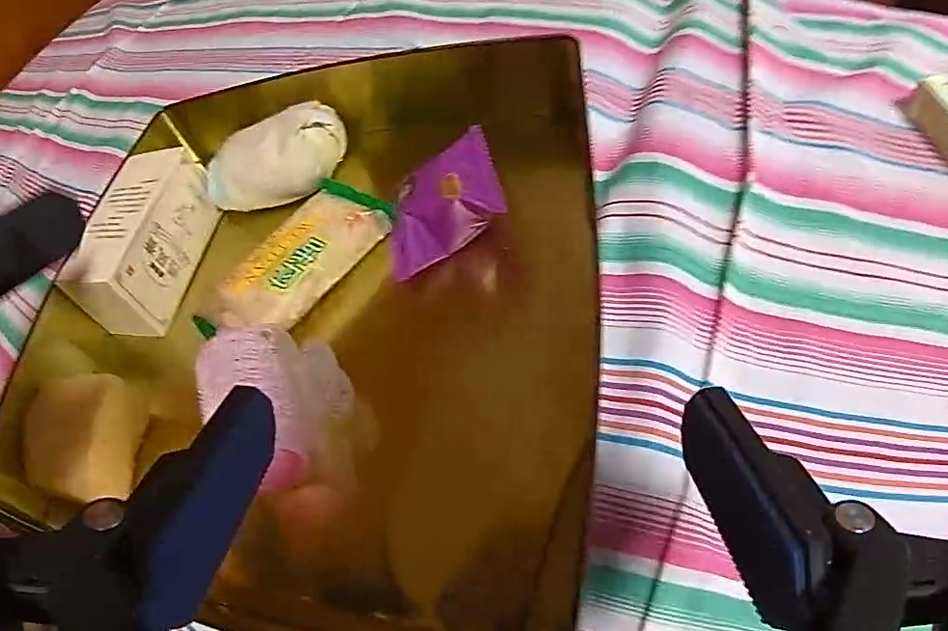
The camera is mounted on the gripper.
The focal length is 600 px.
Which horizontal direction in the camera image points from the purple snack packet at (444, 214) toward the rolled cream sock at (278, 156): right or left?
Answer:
Left
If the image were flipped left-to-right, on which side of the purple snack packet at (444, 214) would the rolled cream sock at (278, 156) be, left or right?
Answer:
Right
